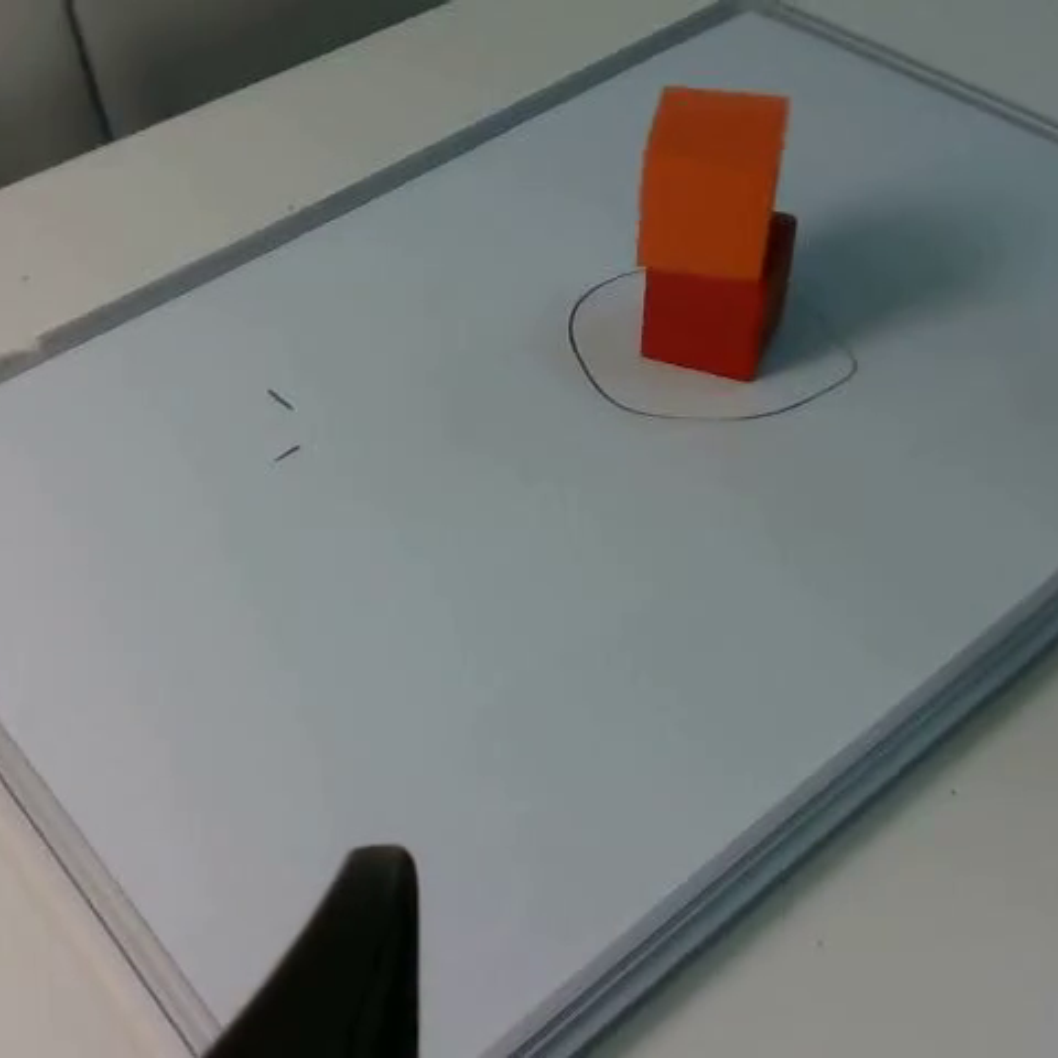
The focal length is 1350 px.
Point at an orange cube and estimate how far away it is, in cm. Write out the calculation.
Location: (713, 142)
Opposite edges: (699, 274), (721, 94)
Span in the image = √((721 − 699)² + (274 − 94)²) = 181 px
Physical span ≈ 6.8 cm
Depth = focal length × physical span ÷ span in the image = 1350 × 6.8 ÷ 181 = 50.7 cm
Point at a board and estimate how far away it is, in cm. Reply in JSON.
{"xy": [292, 571], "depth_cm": 51.3}
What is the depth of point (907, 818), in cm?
43.7
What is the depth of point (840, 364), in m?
0.576
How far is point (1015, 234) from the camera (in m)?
0.633
